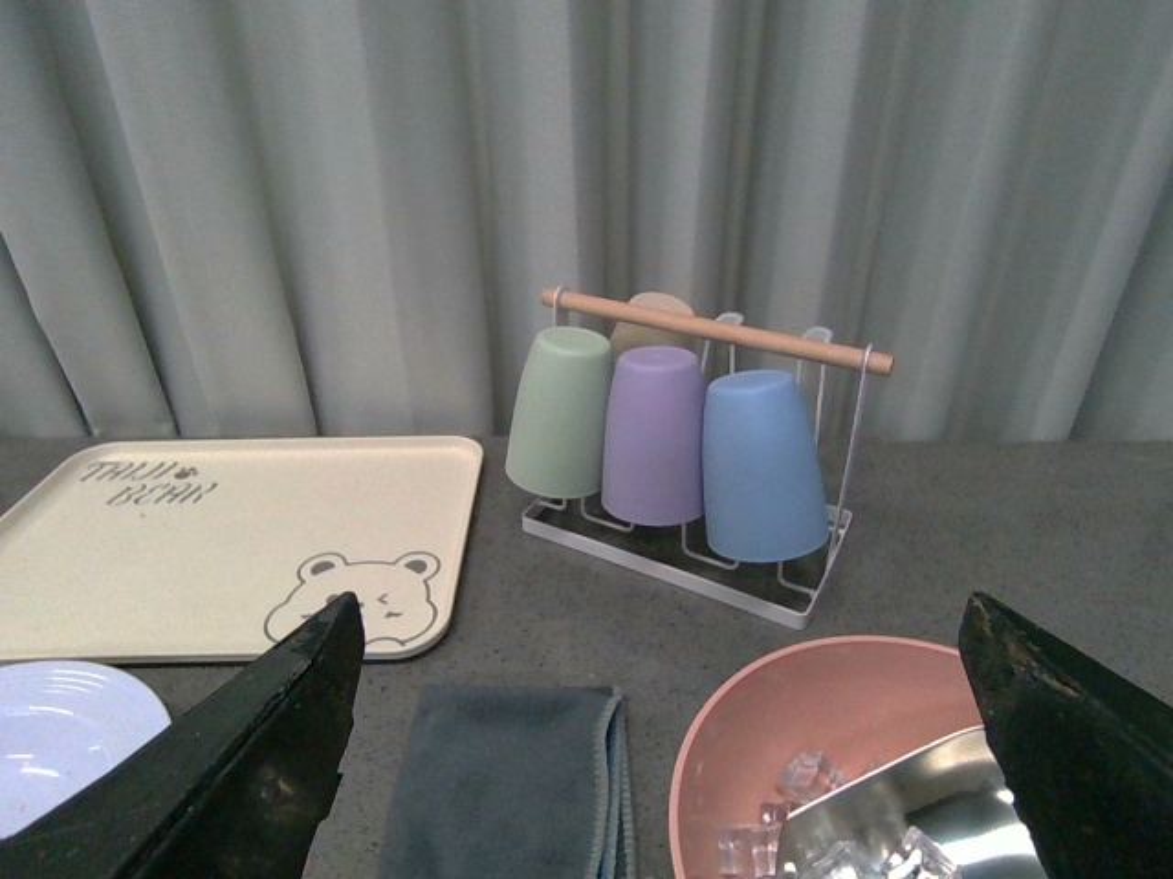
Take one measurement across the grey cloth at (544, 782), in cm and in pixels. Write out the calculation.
True size ≈ 12.5 cm
Endpoints: (396, 782), (627, 782)
Apparent size = 627 - 396 = 231 px
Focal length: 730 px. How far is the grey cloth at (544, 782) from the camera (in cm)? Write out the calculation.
Distance = focal length * true size / apparent size = 730 * 12.5 / 231 = 39.5 cm
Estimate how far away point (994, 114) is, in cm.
57.5
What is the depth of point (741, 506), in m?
0.450
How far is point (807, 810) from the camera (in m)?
0.312
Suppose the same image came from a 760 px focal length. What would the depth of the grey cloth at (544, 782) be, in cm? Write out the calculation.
Distance = focal length * true size / apparent size = 760 * 12.5 / 231 = 41.1 cm
